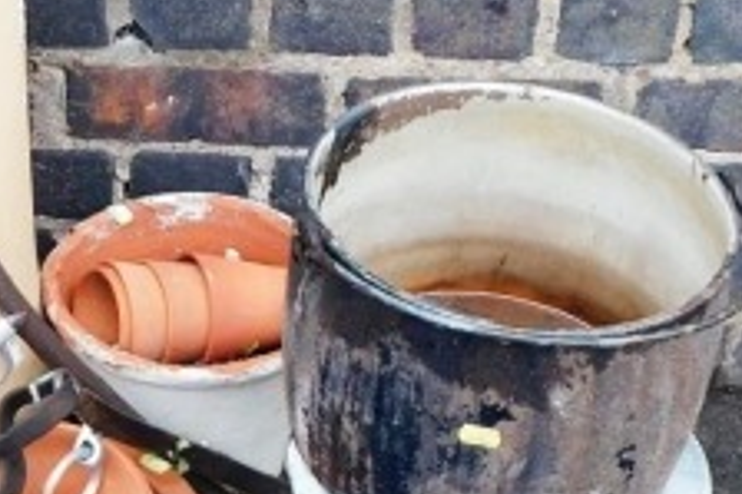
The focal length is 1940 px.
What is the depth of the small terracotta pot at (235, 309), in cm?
264.3
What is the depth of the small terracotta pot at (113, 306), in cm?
261.3
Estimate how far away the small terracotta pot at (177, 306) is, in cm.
262.3
